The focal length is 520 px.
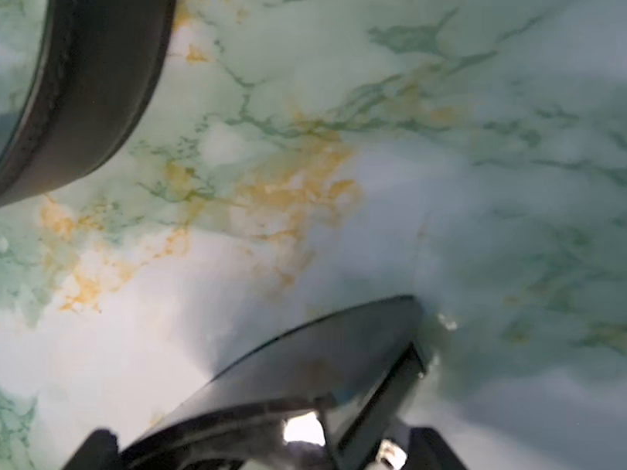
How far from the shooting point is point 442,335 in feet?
0.371

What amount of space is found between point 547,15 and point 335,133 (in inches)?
1.66

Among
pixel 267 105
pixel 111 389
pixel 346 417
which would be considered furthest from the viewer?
pixel 111 389

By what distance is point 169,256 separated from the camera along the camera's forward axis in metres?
0.134

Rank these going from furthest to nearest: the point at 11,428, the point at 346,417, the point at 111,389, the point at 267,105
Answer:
the point at 11,428
the point at 111,389
the point at 267,105
the point at 346,417

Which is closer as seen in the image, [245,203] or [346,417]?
[346,417]

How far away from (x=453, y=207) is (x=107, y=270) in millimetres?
95

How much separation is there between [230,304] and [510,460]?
66 millimetres

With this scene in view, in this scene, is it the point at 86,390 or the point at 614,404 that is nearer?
the point at 614,404

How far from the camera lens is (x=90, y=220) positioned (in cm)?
14.2

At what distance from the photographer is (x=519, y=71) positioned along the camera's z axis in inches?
3.70

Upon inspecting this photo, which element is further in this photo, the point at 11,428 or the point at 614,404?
the point at 11,428

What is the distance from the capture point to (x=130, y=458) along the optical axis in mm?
95

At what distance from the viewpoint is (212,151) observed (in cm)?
12.1

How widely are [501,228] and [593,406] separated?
3.4 cm

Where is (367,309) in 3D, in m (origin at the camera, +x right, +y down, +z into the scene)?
(0.011, 0.014, 0.114)

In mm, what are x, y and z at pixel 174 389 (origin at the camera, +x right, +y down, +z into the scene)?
(-39, 39, 146)

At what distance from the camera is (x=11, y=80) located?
0.140m

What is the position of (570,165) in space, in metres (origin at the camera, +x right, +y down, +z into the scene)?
(0.043, -0.012, 0.096)

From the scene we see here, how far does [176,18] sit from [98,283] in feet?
0.247

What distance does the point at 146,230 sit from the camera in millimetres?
135

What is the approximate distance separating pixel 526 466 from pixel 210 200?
0.272 ft

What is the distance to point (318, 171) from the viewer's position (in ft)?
0.371
